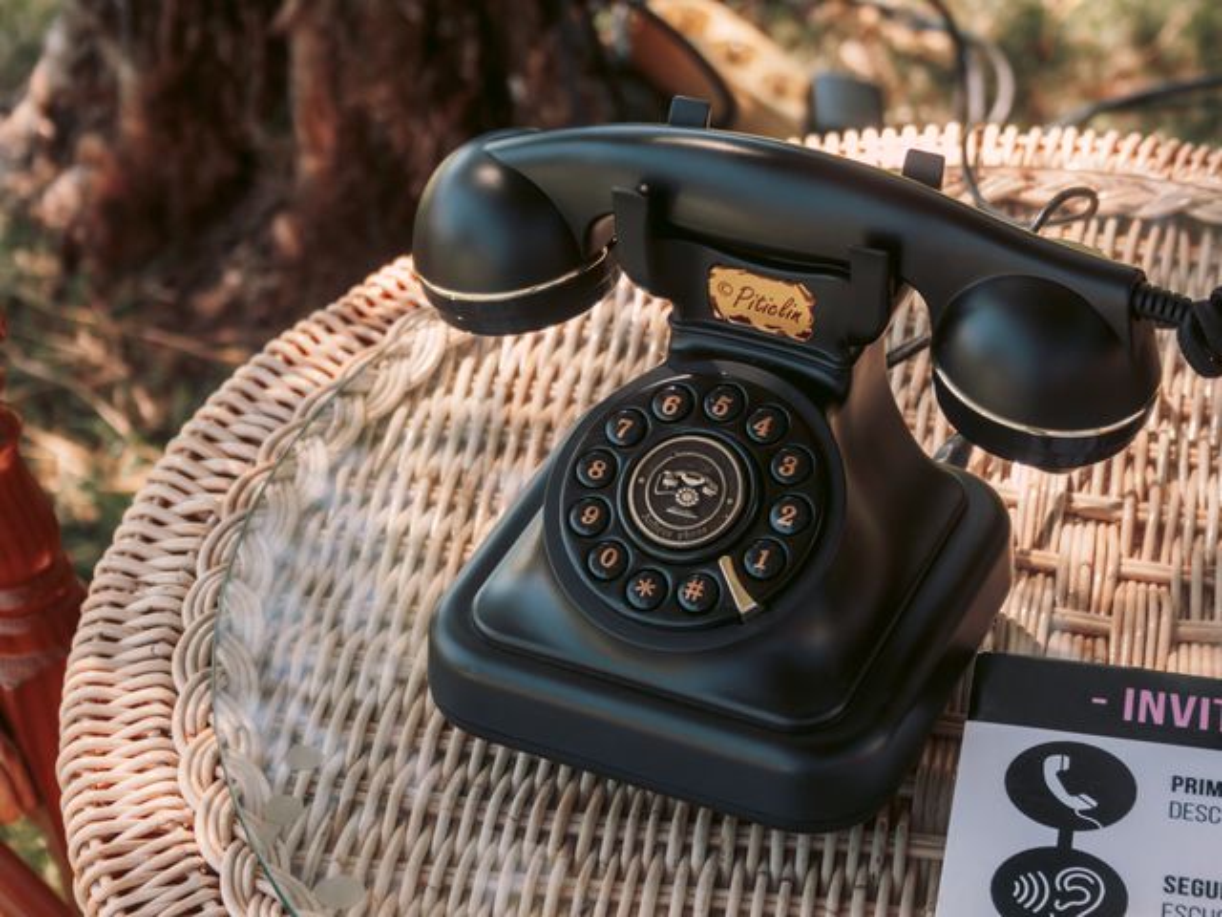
estimated depth of the dial center disc:
76.8 centimeters
the black rotary telephone width, estimated:
19.2 centimeters
length (the silver trim ring near x=1033, y=428):
5.4 centimeters
the dial center disc width (real):
3.4 centimeters
